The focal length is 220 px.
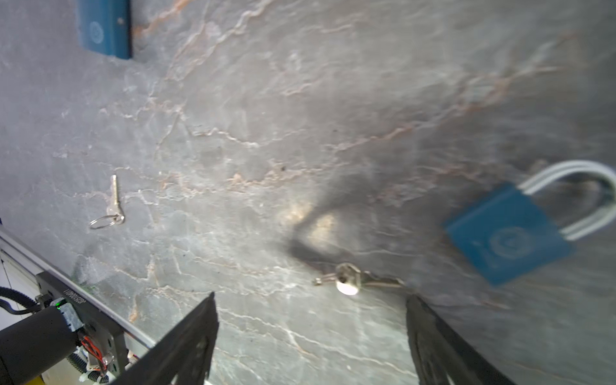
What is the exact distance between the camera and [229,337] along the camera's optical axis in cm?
16.4

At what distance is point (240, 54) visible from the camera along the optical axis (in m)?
0.10

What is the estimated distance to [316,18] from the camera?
0.279 ft

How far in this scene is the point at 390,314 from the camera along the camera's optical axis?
10.2 cm

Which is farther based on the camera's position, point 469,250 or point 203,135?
point 203,135

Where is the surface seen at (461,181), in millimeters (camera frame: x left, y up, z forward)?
(-55, 4, 77)

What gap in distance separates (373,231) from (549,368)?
0.248 ft

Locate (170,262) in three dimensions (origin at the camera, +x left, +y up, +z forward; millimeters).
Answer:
(108, -52, 175)

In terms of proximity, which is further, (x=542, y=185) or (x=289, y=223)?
(x=289, y=223)

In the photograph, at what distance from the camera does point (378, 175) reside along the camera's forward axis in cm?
8.9

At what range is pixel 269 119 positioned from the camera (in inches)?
4.15

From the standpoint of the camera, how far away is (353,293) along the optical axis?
4.27 inches

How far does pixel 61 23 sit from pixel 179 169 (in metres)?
0.15

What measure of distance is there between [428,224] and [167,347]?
100 millimetres

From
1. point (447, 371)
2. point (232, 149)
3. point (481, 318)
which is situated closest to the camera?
point (447, 371)

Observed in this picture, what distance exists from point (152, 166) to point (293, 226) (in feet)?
0.38

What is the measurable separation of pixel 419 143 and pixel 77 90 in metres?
0.25

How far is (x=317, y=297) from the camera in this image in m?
0.12

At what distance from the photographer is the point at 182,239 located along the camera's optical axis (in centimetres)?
16.1

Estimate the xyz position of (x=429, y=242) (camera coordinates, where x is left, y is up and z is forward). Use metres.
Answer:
(-0.049, -0.019, 0.087)

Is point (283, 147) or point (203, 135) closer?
point (283, 147)

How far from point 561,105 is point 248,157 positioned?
4.73 inches

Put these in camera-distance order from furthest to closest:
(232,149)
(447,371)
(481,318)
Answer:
(232,149)
(481,318)
(447,371)
